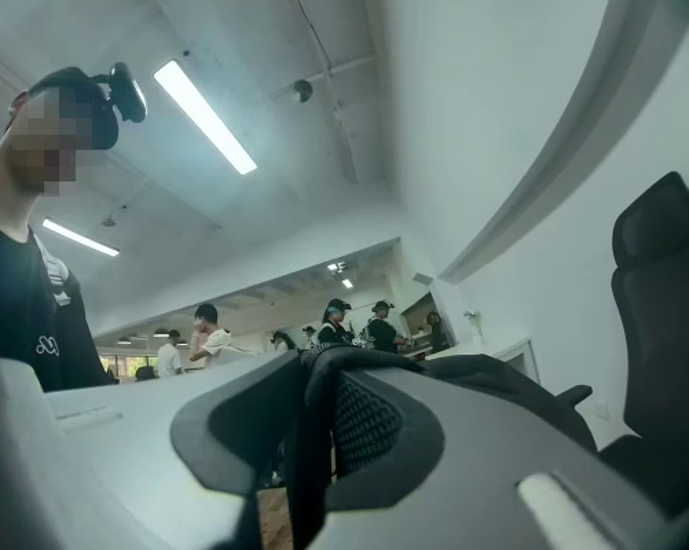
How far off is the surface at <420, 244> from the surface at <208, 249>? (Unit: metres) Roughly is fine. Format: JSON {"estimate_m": 3.3}
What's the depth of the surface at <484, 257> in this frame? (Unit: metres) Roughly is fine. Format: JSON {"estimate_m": 1.5}
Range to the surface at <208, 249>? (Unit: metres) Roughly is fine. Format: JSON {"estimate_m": 3.0}
